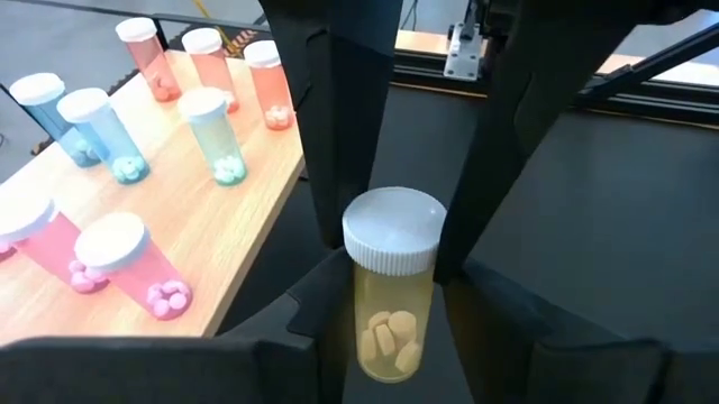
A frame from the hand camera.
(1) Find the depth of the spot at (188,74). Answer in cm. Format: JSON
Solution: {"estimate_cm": 34.7}
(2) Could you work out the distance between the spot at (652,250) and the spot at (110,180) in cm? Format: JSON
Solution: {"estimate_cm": 51.9}
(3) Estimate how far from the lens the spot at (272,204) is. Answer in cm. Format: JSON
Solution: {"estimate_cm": 24.5}
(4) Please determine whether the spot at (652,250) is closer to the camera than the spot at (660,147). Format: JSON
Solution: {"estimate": true}
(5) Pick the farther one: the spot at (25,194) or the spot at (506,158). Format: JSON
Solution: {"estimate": "spot at (25,194)"}
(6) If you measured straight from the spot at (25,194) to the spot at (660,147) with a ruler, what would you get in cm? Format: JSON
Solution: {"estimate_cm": 66.3}
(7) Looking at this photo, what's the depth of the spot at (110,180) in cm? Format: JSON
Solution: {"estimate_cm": 26.0}
